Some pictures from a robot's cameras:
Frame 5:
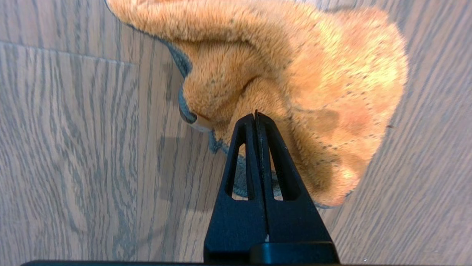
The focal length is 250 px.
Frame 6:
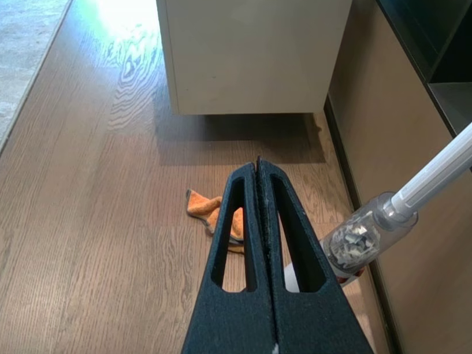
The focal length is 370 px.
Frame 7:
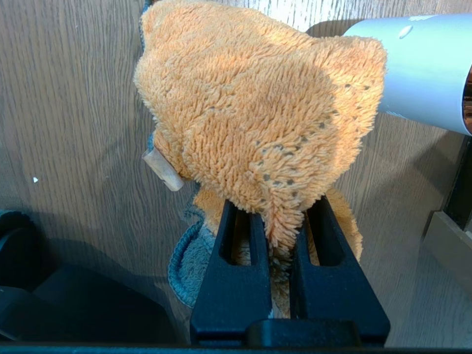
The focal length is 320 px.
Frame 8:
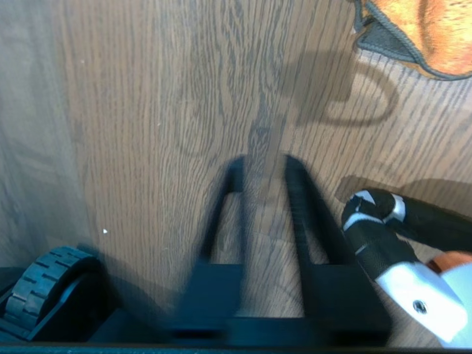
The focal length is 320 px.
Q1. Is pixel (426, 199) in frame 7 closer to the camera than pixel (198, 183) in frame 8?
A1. No

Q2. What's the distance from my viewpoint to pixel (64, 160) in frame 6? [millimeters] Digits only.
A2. 949

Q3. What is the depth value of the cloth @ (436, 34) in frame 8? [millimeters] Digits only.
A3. 193

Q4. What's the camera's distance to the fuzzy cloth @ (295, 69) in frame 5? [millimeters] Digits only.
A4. 105

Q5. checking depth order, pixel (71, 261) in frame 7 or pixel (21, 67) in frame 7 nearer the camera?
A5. pixel (21, 67) in frame 7

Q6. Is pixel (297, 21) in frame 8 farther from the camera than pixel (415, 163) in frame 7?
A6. No

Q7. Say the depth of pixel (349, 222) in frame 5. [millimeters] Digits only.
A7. 212

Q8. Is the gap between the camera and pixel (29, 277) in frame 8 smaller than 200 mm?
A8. No

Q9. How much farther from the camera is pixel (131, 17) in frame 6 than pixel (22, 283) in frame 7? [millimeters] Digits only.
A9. 995

